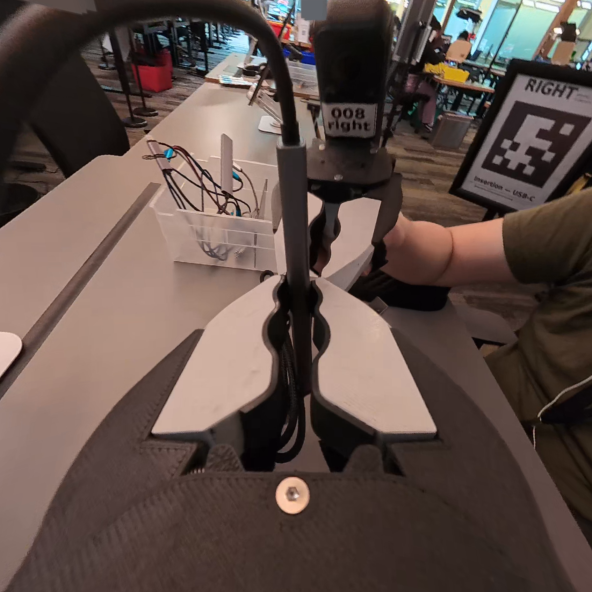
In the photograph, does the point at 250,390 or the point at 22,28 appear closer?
the point at 22,28

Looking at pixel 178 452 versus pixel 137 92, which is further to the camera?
pixel 137 92

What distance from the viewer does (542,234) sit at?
0.36 metres

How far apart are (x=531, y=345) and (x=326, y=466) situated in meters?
0.35

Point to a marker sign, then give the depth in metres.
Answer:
[540, 138], 0.641 metres

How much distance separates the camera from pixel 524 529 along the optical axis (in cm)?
4.7

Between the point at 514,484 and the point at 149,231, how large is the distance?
57.7 cm

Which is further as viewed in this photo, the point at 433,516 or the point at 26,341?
the point at 26,341

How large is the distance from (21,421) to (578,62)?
6.97 meters

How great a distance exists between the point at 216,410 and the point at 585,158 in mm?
906

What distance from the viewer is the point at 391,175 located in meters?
0.20

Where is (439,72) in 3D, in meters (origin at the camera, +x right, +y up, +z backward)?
(1.907, 2.962, -3.725)

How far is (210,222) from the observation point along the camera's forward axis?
0.40 m

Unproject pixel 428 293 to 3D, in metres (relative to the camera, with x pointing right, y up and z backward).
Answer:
(0.220, 0.004, -0.463)

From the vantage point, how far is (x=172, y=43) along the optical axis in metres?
4.47

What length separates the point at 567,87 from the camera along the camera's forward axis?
57.5 cm

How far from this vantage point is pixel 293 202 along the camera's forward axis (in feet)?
0.32

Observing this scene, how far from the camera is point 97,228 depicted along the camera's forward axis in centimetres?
50.1
